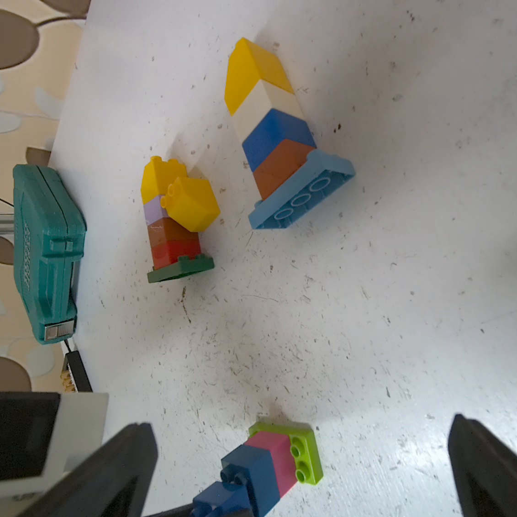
Would the gripper have to move left to line up with the yellow brick seen at x=254, y=65? Write 1 for yes and 0 for no.

1

If the pink brick seen at x=266, y=440 marks the destination, how far should the yellow brick seen at x=254, y=65 travel left/right, up/down and forward/back as the camera sees it? Roughly is fine.

right: 3 mm, down: 228 mm, forward: 43 mm

